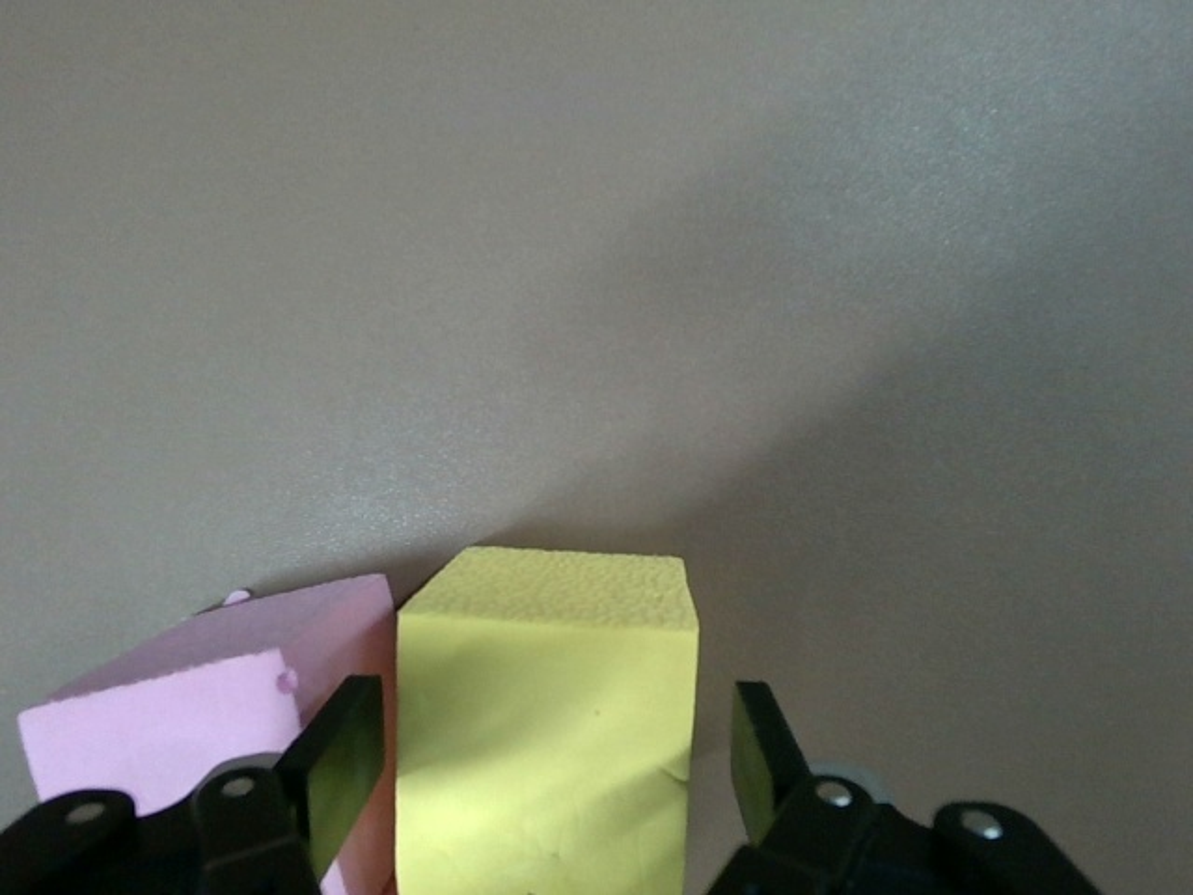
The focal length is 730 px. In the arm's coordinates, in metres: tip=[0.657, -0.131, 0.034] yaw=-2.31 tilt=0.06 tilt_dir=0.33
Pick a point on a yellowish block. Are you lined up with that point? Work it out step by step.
Yellowish block: pixel (548, 662)
Going straight down, the gripper lands at: (557, 728)
Offset right in the picture ≈ 0.002 m
Offset up in the picture ≈ 0.023 m
Picture right, in the arm's axes = (cos(yaw), sin(yaw)) = (cos(-2.31), sin(-2.31)) = (-0.674, -0.739)
Picture up, in the arm's axes = (-sin(yaw), cos(yaw)) = (0.739, -0.674)
Move = offset right · picture right + offset up · picture up = 0.002 · (-0.674, -0.739) + 0.023 · (0.739, -0.674) = (0.016, -0.017) m
New position = tip + move = (0.657, -0.131) + (0.016, -0.017) = (0.673, -0.148) m
Distance to move = √(0.016² + (-0.017)²) = 0.023 m
Lined up (within 0.02 m)? 0.023 ≥ 0.02, so no
